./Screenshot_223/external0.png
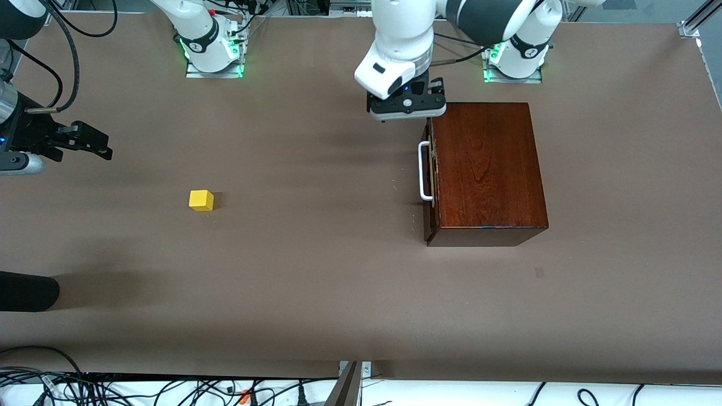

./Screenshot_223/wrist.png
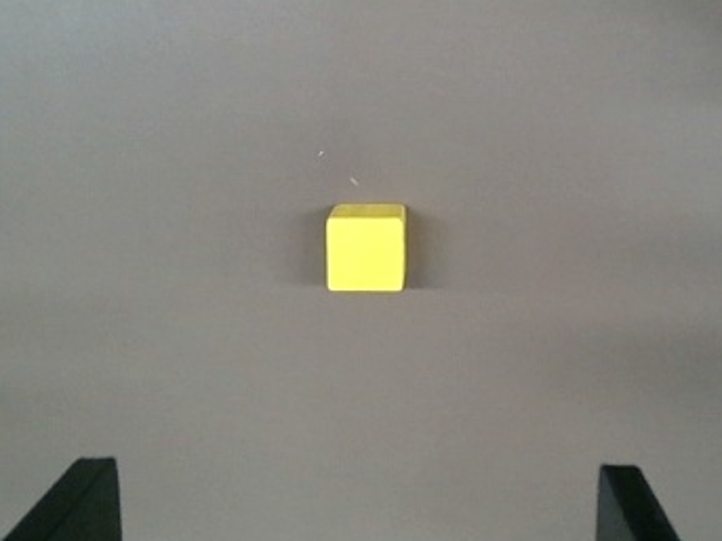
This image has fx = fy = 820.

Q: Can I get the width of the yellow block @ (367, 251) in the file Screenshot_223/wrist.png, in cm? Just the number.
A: 5.3
